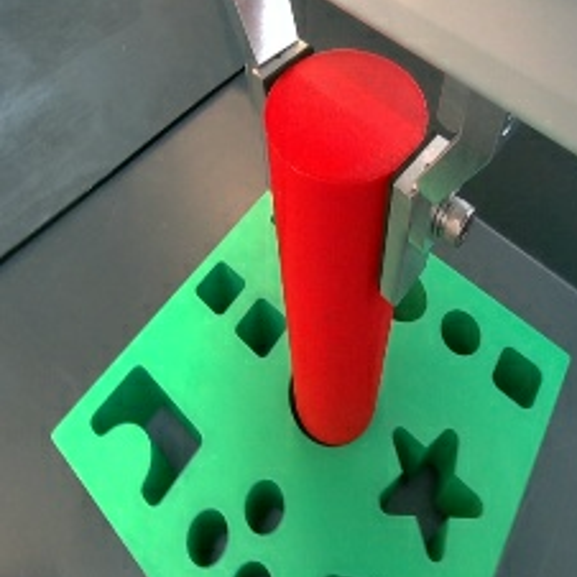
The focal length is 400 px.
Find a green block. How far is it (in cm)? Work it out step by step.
Pixel: (164, 458)
Endpoints: (108, 368), (513, 517)
Span in pixels = √((513 - 108)² + (517 - 368)²) = 432 px
Real span ≈ 24.5 cm
Depth = focal length · real span / span in pixels = 400 · 24.5 / 432 = 22.7 cm
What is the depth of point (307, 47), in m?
0.132
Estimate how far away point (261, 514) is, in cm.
24.1
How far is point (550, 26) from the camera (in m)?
0.061
